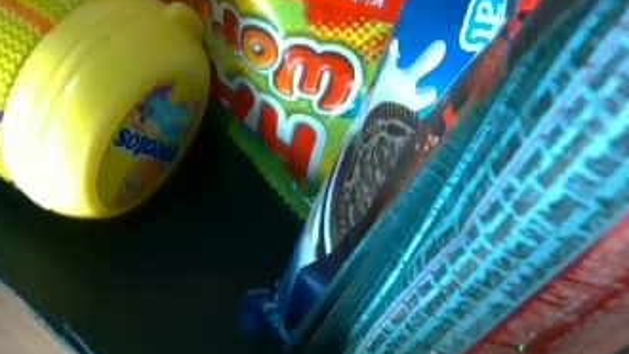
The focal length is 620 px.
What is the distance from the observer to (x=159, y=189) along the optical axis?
6.49 inches

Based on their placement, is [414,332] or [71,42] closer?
[414,332]

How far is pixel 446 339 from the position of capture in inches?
3.11

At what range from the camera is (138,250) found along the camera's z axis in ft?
0.49

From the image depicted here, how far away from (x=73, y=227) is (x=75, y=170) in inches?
1.00

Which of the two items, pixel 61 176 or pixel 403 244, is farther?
pixel 61 176

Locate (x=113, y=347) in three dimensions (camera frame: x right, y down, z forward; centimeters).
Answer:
(-4.3, 3.6, 12.7)

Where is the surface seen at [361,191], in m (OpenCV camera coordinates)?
(0.008, 0.003, 0.110)

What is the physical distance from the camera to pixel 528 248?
67mm

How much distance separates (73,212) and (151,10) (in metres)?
0.05

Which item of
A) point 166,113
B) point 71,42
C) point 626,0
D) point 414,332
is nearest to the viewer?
point 626,0

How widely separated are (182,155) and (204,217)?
1.8 centimetres

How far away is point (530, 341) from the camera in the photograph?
0.07 m

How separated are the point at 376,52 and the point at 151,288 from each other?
2.90 inches

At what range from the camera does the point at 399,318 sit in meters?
0.08

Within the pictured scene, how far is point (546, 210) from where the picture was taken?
0.06 metres

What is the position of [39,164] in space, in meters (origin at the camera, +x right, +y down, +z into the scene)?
(-0.060, -0.003, 0.129)

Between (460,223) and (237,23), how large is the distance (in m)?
0.09

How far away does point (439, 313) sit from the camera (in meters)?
0.08

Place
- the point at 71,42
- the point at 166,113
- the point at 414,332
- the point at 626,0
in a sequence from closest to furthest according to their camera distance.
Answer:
the point at 626,0 → the point at 414,332 → the point at 71,42 → the point at 166,113

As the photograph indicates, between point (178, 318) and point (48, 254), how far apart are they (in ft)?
0.12

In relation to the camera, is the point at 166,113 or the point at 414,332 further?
the point at 166,113

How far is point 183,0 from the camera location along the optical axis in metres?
0.15
